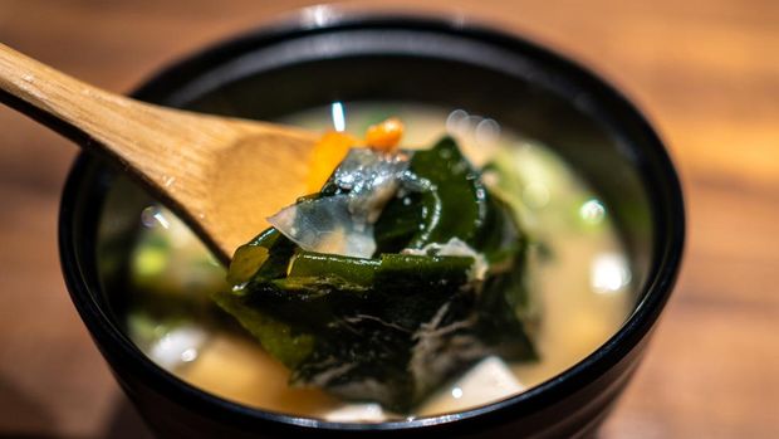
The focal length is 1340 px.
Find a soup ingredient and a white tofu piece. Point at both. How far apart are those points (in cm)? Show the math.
Soup ingredient: at (386, 278), depth ≈ 21.1 cm
White tofu piece: at (475, 389), depth ≈ 22.8 cm
Gap across the image ≈ 2.5 cm
Depth gap = 22.8 - 21.1 = 1.7 cm
Straight-line distance = sqrt(gap across the image^2 + depth gap^2) = sqrt(2.5^2 + 1.7^2) = 3.0 cm
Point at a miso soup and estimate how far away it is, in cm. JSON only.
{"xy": [552, 276], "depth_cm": 25.8}
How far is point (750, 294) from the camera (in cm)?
27.2
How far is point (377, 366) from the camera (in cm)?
22.3
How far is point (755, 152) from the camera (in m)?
0.30
